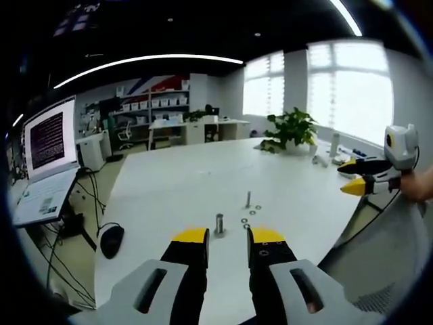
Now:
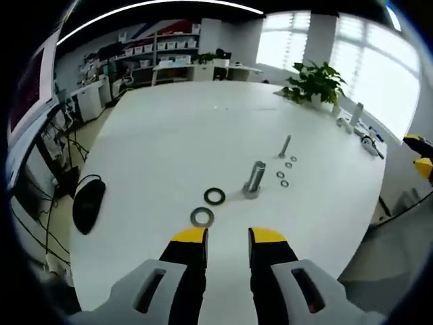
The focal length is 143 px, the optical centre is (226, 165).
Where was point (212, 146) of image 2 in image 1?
[198, 205]
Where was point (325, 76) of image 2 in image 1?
[298, 120]
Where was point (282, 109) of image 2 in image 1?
[259, 163]
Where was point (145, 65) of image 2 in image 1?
[141, 121]
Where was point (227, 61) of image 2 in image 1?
[216, 117]
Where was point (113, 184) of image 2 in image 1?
[131, 230]
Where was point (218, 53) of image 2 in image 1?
[207, 110]
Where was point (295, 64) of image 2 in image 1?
[269, 116]
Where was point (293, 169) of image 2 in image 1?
[257, 214]
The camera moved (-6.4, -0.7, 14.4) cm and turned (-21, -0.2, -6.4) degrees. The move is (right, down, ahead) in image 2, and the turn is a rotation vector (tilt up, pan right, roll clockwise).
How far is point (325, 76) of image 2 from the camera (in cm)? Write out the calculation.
In image 1: (298, 120)
Lens distortion: too large to triangulate
Estimated depth ≈ 65.2 cm
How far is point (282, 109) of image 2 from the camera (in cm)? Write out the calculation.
In image 1: (259, 163)
Lens distortion: too large to triangulate
Estimated depth ≈ 62.7 cm
